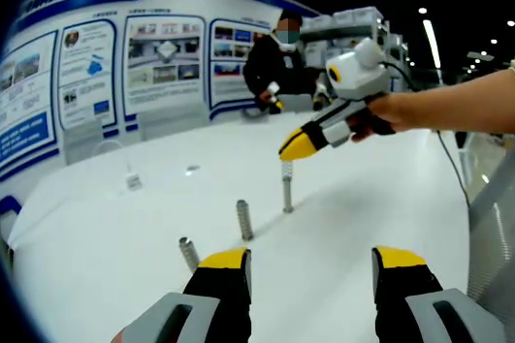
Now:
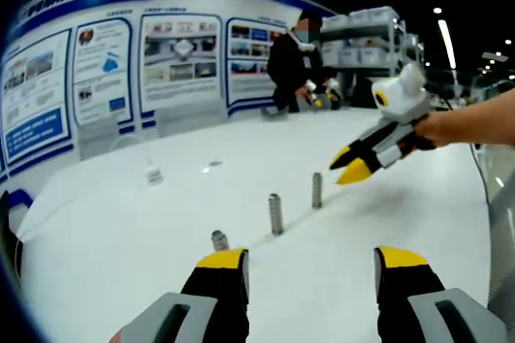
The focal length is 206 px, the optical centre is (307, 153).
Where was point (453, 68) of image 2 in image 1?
[438, 67]
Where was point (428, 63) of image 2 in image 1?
[412, 63]
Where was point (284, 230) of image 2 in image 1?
[254, 235]
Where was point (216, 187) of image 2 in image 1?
[192, 192]
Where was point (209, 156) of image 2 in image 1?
[187, 160]
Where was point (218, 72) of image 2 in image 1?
[201, 74]
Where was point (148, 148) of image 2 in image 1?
[127, 154]
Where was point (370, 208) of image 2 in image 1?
[345, 211]
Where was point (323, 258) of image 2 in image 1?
[291, 264]
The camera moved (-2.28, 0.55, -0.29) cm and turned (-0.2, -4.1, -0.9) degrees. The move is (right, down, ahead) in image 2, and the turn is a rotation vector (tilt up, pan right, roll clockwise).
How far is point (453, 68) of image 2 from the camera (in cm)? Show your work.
Match in image 1: (438, 67)
Lens distortion: too large to triangulate
Depth ≈ 389.3 cm
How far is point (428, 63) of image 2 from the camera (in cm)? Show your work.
Match in image 1: (412, 63)
Lens distortion: too large to triangulate
Depth ≈ 429.5 cm
